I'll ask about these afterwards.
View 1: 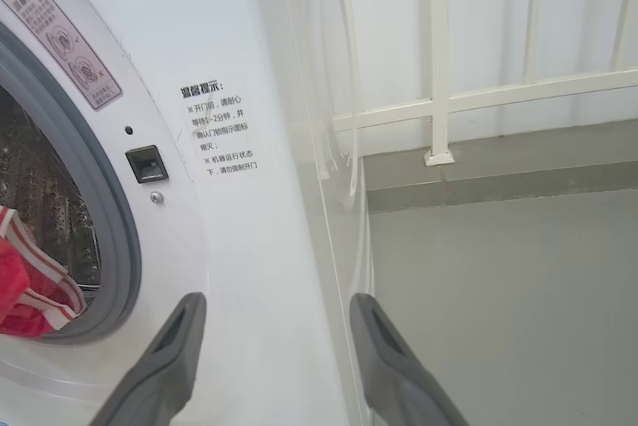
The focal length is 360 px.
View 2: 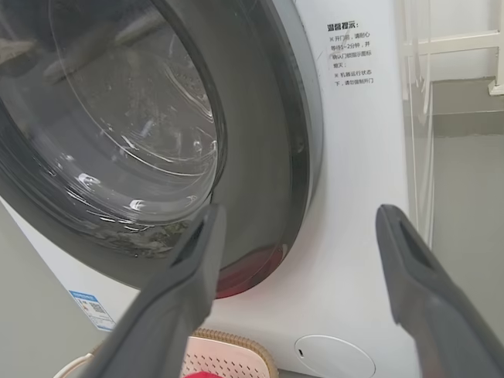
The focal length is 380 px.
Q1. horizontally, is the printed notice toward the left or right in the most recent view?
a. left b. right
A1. b. right

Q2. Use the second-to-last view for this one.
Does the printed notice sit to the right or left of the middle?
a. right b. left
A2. b. left

